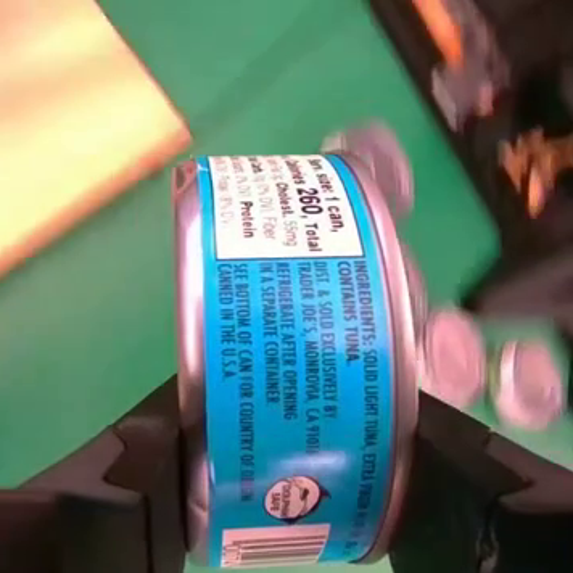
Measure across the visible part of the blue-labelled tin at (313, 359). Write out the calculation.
True size ≈ 3.4 cm
Endpoints: (180, 363), (416, 356)
Size in pixels = √((416 − 180)² + (363 − 356)²) = 236 px
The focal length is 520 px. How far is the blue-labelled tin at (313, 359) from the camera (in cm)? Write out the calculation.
Depth = focal length × true size ÷ size in pixels = 520 × 3.4 ÷ 236 = 7.5 cm
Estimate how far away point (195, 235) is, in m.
0.080
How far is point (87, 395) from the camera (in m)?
0.278
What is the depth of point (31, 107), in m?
0.246
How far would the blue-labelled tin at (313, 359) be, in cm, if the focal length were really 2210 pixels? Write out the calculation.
Depth = focal length × true size ÷ size in pixels = 2210 × 3.4 ÷ 236 = 31.8 cm
